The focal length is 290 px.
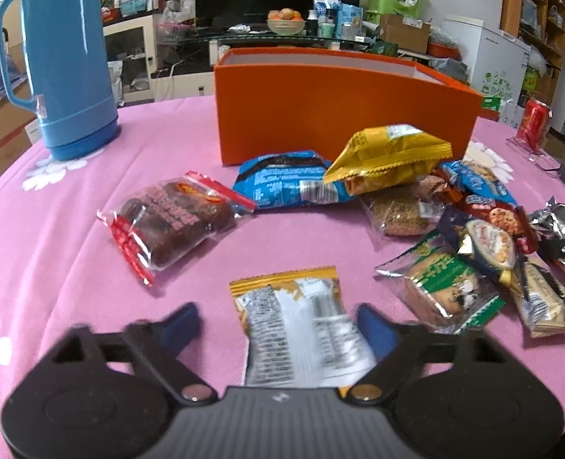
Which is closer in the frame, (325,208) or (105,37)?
(325,208)

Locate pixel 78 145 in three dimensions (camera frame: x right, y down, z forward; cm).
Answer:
(-27.8, -11.7, 30.9)

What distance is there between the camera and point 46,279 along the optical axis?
16.6 cm

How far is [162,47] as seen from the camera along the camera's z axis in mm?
1337

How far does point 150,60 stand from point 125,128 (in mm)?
1373

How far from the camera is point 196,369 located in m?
0.132

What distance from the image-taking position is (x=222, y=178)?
26.8 centimetres

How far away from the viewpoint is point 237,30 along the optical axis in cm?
137.4

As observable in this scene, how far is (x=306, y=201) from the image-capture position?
8.87 inches

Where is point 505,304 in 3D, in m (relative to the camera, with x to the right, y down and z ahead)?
(0.161, 0.053, 0.157)

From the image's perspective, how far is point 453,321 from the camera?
141 mm

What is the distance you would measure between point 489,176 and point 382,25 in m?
1.718

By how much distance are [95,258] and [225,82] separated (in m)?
0.180

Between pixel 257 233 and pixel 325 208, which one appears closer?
pixel 257 233

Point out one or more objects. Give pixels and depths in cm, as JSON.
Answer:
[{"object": "yellow packet", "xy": [387, 155], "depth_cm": 18.5}, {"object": "blue thermos", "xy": [65, 69], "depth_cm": 24.8}, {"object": "open orange box", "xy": [344, 108], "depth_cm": 24.9}, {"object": "blue packet", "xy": [286, 178], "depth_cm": 22.6}, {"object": "yellow-edged white packet", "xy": [298, 321], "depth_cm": 13.8}, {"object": "red-edged brown cake packet", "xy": [173, 225], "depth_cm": 17.8}]

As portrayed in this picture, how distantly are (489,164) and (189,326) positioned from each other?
43.1 centimetres

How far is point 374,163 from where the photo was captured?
0.191m

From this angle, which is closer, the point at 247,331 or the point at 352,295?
the point at 247,331
